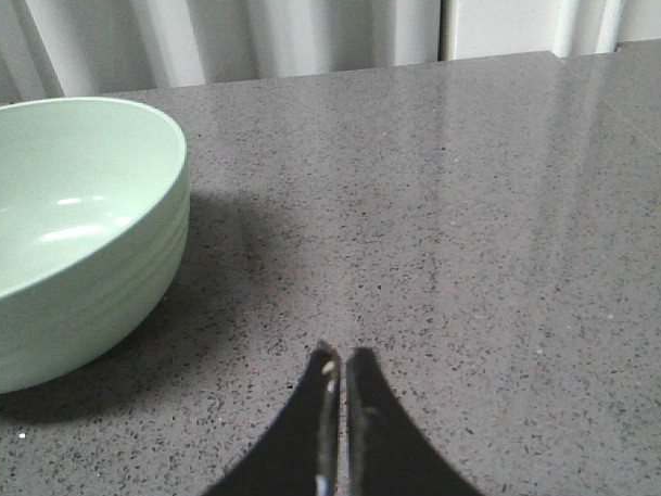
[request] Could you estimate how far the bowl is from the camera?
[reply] 0.36 m
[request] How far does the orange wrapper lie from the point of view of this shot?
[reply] Not visible
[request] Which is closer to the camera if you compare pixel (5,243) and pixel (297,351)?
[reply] Pixel (297,351)
